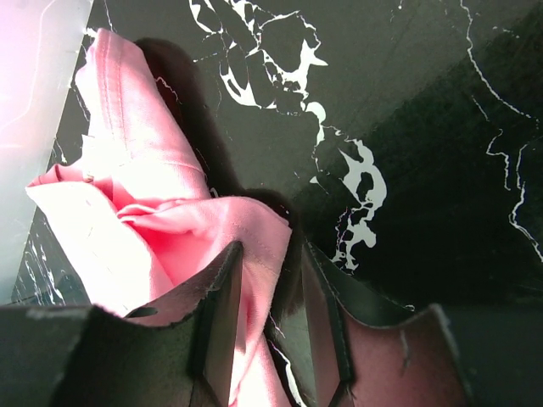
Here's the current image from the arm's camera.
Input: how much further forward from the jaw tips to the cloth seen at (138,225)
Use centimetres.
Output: 3.4
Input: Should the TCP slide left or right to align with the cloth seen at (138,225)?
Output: left
